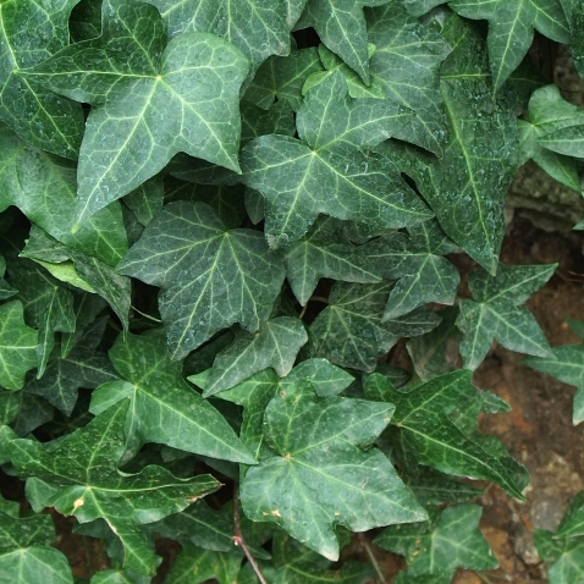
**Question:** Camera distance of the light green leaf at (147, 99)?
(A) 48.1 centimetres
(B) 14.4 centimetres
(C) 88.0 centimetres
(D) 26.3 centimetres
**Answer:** (A) 48.1 centimetres

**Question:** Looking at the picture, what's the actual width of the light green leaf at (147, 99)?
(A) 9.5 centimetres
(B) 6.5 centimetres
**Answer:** (B) 6.5 centimetres

